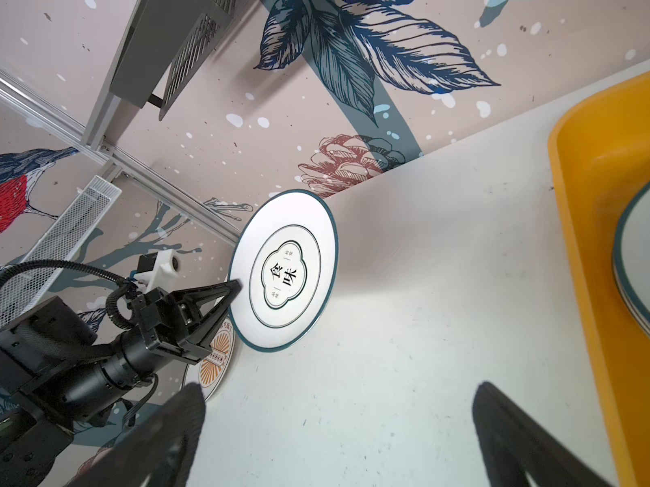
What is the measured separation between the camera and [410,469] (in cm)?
27.2

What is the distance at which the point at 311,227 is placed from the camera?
309mm

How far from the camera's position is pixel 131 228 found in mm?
722

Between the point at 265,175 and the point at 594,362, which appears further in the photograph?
the point at 265,175

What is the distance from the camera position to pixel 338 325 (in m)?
0.427

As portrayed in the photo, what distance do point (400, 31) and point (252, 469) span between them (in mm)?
618

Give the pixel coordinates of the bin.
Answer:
[583,211]

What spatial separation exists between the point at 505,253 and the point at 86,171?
2.870 ft

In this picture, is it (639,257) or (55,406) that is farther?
(55,406)

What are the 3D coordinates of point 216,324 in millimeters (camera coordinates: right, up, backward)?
(-134, -95, -350)

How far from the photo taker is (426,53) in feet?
1.245

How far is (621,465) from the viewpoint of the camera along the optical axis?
5.59 inches

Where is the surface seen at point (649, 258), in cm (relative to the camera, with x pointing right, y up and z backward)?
(23.4, -1.0, -18.4)

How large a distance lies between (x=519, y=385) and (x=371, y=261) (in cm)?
24.6

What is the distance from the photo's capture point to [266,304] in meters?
0.331

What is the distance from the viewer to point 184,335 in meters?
0.320

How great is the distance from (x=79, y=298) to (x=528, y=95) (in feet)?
3.040

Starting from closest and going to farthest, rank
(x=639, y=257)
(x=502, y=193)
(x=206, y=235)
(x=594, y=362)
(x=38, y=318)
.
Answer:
(x=594, y=362) → (x=639, y=257) → (x=38, y=318) → (x=502, y=193) → (x=206, y=235)
